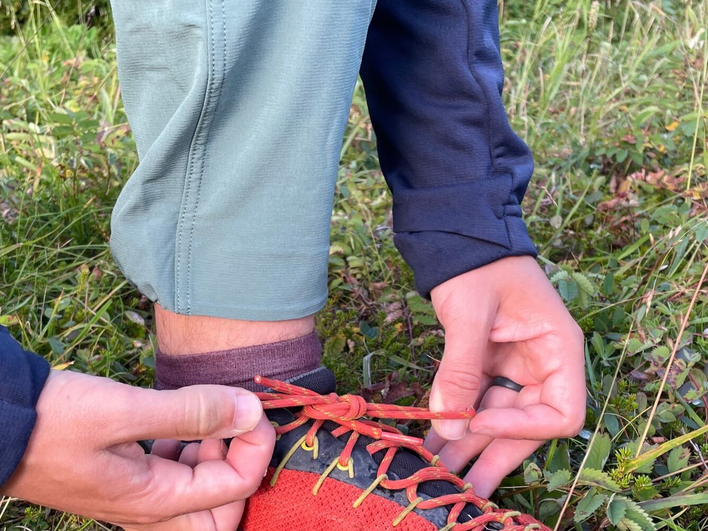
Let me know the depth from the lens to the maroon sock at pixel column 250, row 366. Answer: 58.1 centimeters.
